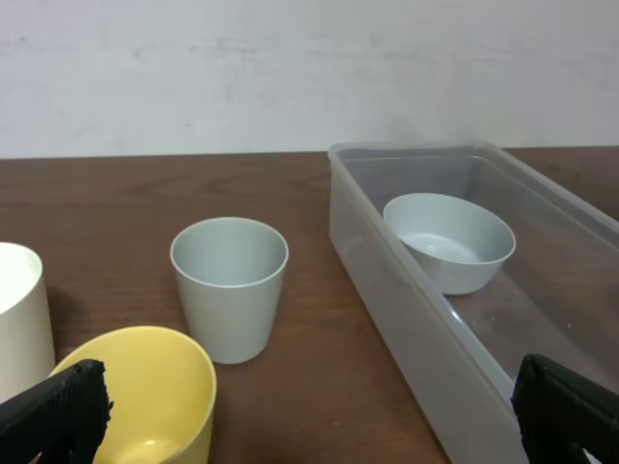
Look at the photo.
> If a plan requires the yellow cup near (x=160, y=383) to be left of the gripper in the camera view, is that requirement met?
Yes
> If the image is split into two equal columns numbered 0 and 1 from the right, which holds the yellow cup, column 1 or column 0?
Column 1
